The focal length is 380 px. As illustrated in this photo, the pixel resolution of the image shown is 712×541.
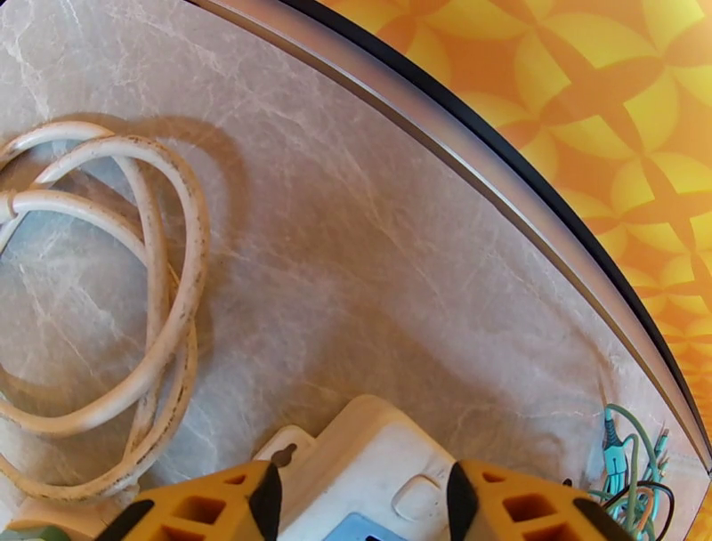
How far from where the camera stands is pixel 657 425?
0.740ft

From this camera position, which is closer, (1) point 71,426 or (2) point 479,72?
(1) point 71,426

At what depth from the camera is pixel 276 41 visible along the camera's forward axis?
0.134 meters

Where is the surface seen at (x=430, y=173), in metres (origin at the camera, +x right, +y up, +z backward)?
(0.030, 0.048, -0.151)

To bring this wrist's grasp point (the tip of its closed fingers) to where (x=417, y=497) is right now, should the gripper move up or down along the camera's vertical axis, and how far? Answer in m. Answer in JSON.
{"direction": "down", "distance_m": 0.021}

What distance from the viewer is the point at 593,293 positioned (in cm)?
19.4

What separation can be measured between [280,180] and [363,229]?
0.036 m

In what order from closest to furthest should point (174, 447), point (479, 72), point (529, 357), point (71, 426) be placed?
point (71, 426) < point (174, 447) < point (479, 72) < point (529, 357)

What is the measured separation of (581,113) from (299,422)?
0.566ft

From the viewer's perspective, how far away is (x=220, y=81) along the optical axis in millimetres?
122

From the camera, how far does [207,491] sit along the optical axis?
69 mm

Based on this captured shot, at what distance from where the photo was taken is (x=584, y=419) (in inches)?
7.18

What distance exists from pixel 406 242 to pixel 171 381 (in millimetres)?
101

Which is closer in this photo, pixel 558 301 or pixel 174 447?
pixel 174 447

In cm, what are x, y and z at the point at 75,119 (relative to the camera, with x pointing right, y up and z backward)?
(-11.2, 6.6, -10.2)

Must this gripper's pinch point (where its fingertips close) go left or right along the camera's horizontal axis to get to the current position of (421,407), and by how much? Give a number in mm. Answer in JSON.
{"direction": "right", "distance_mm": 23}

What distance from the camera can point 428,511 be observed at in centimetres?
10.9

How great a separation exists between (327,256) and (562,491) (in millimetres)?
107

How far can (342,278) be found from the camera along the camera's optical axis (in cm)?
13.6

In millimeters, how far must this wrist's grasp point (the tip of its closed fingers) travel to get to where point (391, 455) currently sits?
18

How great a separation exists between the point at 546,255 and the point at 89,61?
0.788 ft

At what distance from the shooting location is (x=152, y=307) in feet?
0.340

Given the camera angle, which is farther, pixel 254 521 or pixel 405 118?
pixel 405 118

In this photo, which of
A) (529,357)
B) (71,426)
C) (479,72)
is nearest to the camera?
(71,426)

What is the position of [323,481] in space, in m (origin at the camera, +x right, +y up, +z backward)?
(-0.010, -0.058, -0.100)

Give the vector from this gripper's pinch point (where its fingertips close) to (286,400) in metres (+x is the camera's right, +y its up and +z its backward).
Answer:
(-0.028, 0.008, -0.037)

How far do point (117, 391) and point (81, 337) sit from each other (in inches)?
1.12
